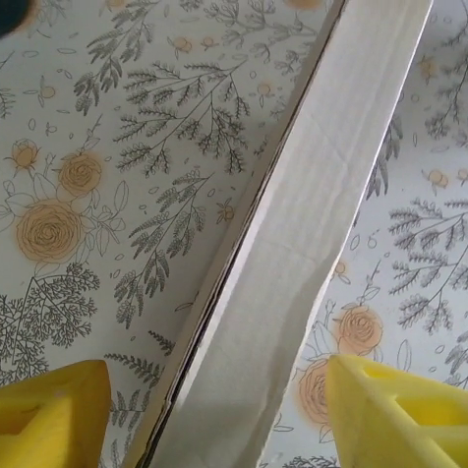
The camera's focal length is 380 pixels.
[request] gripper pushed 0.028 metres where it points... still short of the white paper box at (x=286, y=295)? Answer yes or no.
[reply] No
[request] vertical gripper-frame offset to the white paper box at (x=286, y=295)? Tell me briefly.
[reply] Roughly 0.016 metres up.
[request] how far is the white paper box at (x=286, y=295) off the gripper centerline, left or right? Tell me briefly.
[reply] Around 0.017 metres right.
